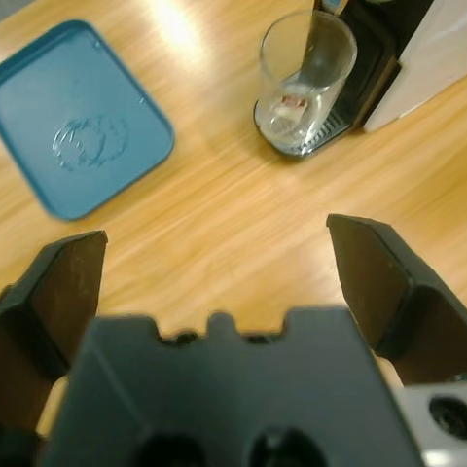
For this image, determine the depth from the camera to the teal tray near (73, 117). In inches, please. 13.5 in.
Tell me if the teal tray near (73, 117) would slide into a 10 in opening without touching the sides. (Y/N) Y
